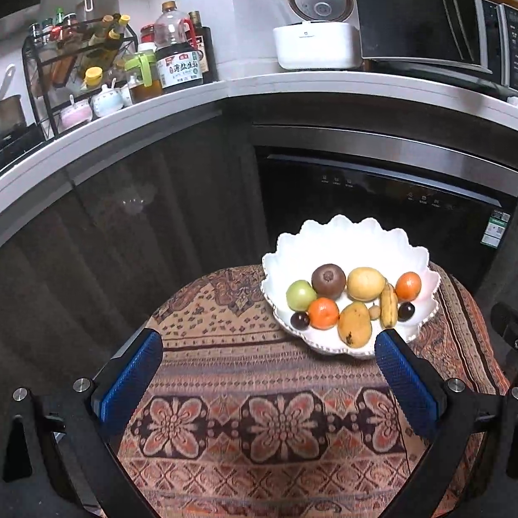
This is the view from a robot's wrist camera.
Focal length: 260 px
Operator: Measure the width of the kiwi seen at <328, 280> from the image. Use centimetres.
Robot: The kiwi seen at <328, 280>: about 5.4 centimetres.
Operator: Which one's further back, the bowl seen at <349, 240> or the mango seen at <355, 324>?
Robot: The bowl, it's more distant.
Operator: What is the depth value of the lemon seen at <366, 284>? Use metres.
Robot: Roughly 0.376 metres from the viewpoint.
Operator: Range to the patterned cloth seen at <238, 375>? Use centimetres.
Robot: I'd say 34.3 centimetres.
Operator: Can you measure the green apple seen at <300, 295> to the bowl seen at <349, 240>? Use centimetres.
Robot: 16.3 centimetres or so.
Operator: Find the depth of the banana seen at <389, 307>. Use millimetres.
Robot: That's 354 millimetres.
